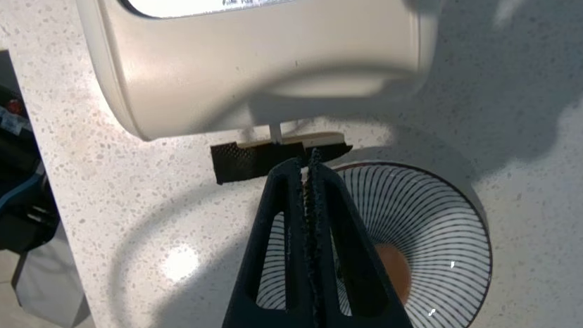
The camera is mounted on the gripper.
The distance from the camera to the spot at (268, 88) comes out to 158 mm.
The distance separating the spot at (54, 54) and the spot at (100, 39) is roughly 194 mm.
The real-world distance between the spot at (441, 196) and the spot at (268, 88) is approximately 195 mm.
